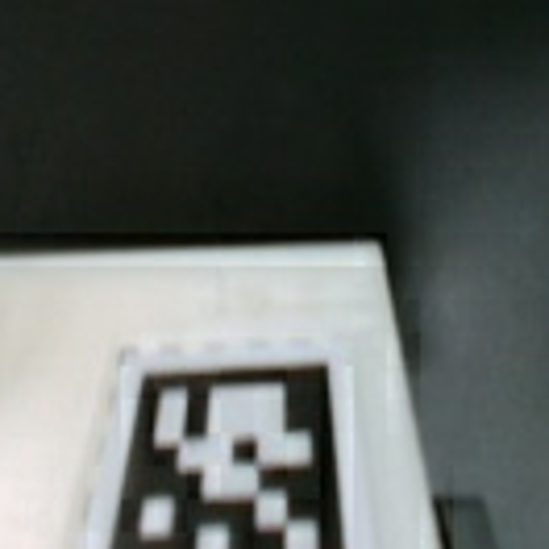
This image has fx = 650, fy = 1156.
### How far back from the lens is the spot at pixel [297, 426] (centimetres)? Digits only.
7.2

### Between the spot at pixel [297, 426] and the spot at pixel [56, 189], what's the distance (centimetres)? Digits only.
4.2

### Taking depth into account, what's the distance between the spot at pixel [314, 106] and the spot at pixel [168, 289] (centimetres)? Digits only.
2.4

